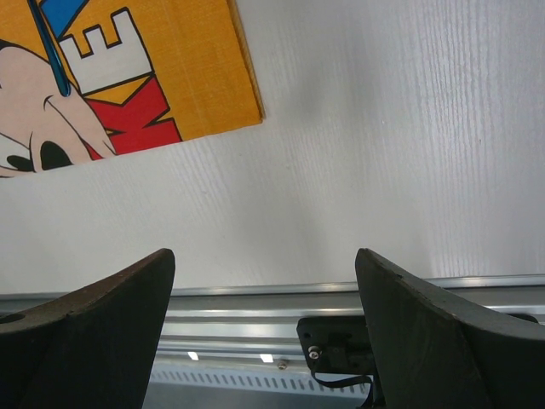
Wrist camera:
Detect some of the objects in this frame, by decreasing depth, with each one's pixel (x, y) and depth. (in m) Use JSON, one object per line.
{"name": "dark teal pen", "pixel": [61, 79], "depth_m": 0.262}
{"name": "orange cartoon book", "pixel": [127, 76], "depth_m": 0.247}

